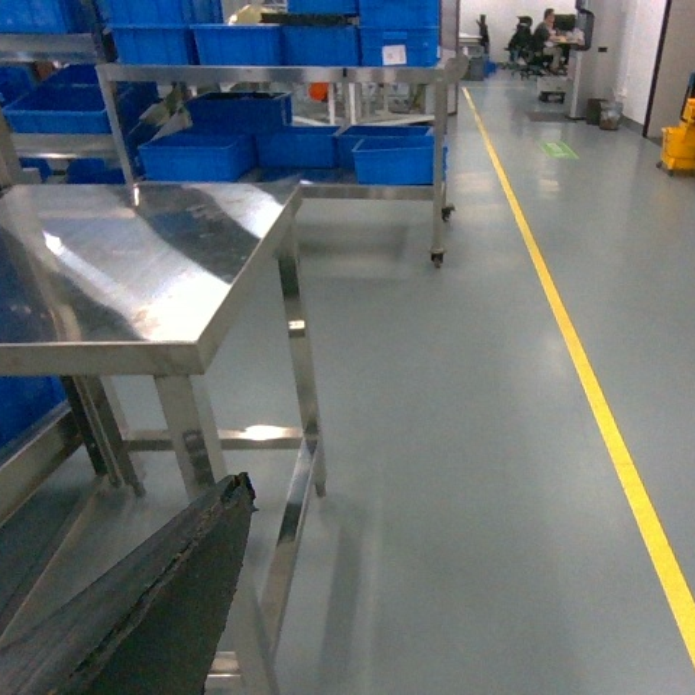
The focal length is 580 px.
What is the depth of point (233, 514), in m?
0.091
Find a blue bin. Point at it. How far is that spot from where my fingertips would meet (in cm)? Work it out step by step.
Where the fingertips would meet: pixel (480, 491), depth ≈ 10.1 cm
Blue bin: pixel (252, 36), depth ≈ 246.5 cm
Forward = object depth - fingertip depth = 246.5 - 10.1 = 236.4 cm
Right of the fingertips ≈ -75.8 cm
Down from the fingertips ≈ -140.1 cm
Straight-line distance = √(forward² + right² + down²) = √(236.4² + (-75.8)² + (-140.1)²) = 285.1 cm
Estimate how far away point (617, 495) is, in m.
1.514
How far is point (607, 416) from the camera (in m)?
1.819
